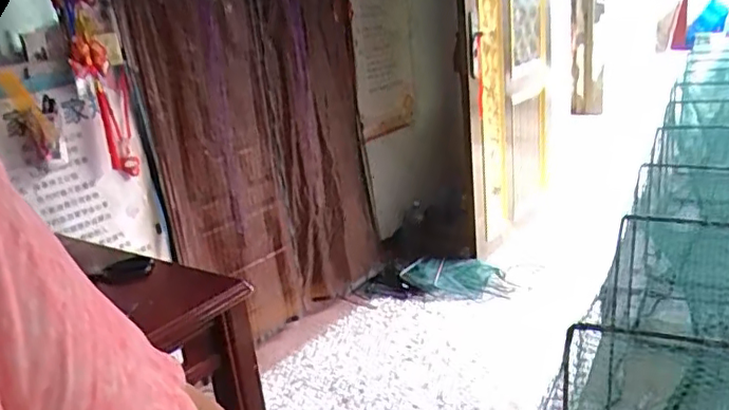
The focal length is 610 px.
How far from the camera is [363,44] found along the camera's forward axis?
7.241 ft

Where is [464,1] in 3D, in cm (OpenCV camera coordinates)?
(35.5, -72.4, 218.5)

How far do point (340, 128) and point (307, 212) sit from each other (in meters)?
0.34

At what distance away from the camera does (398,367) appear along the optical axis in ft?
6.72

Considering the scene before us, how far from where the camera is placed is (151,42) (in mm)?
1707

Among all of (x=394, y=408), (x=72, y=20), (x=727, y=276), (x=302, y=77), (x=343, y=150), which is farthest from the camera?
(x=343, y=150)

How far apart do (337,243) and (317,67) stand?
2.265 ft

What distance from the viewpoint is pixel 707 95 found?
51.45 inches

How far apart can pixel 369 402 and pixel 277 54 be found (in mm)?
1157

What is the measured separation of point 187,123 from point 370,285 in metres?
1.06

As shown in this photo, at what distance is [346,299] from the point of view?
98.75 inches

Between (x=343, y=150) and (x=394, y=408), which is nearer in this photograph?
(x=394, y=408)

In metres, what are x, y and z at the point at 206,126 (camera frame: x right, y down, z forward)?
(-0.491, -0.245, 1.908)

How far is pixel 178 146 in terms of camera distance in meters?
1.84

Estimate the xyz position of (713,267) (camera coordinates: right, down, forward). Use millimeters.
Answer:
(570, 103, 1003)

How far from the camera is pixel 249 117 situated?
2.02m

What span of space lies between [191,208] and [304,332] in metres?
0.65

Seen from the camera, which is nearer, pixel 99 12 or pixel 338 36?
pixel 99 12

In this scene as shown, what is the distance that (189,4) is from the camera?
5.950 ft

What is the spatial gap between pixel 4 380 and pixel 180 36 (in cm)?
177.1

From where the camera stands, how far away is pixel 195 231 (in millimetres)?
1937

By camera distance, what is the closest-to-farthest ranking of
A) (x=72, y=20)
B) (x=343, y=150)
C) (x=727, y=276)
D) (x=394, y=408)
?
1. (x=727, y=276)
2. (x=72, y=20)
3. (x=394, y=408)
4. (x=343, y=150)
